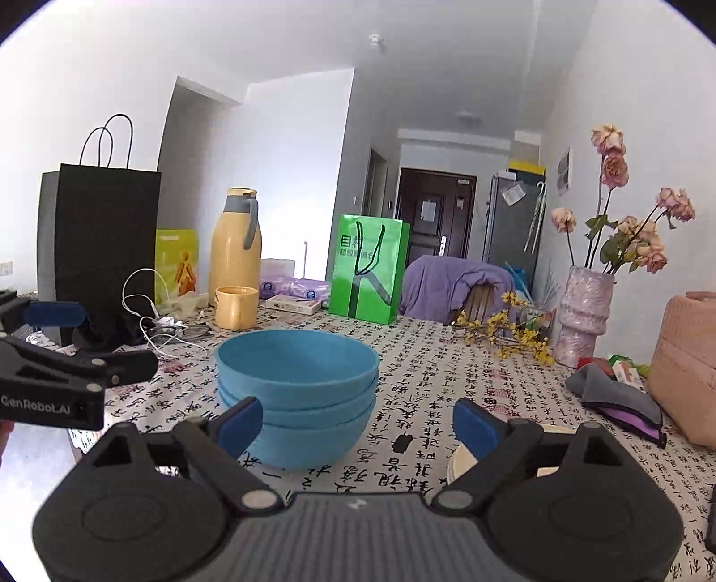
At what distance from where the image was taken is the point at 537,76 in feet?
6.189

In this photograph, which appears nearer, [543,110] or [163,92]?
[163,92]

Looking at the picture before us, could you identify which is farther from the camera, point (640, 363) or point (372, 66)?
point (372, 66)

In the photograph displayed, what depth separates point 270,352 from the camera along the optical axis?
34.4 centimetres

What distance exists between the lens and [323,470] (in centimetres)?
29.0

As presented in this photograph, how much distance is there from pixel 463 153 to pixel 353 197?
223.1 centimetres

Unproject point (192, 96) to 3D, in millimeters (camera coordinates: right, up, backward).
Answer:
(-2183, 2985, -3200)

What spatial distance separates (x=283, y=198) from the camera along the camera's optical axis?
3.099 meters

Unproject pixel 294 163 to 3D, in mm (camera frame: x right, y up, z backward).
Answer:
(-637, 1582, -2985)

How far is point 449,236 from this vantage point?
4786 millimetres

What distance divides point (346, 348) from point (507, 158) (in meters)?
5.024

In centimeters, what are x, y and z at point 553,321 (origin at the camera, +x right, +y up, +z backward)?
(130.5, 1.4, -197.0)

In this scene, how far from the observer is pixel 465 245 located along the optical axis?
4.732m

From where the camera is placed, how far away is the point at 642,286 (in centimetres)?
85.2

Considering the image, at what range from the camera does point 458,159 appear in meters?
4.405

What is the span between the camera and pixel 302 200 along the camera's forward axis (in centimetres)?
304.0

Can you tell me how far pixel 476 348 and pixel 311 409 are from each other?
596 mm

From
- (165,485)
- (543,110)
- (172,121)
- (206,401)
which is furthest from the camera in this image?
(172,121)

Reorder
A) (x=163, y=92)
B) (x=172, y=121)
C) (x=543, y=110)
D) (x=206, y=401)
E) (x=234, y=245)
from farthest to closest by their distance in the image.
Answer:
(x=172, y=121)
(x=543, y=110)
(x=163, y=92)
(x=234, y=245)
(x=206, y=401)

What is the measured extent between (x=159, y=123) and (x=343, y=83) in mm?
1798

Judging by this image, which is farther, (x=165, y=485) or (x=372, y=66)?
(x=372, y=66)

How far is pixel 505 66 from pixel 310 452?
313.2 cm

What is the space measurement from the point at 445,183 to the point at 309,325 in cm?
465.8
